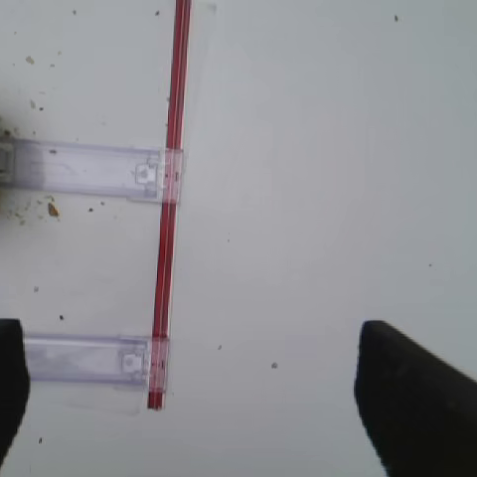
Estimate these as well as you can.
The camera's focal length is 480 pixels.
1. how far left right up down to get on the red strip
I need it in millimetres.
5 mm left, then 81 mm up
2. Going 100 mm along the direction the fingers point: short of the red strip still? (Y/N)
Y
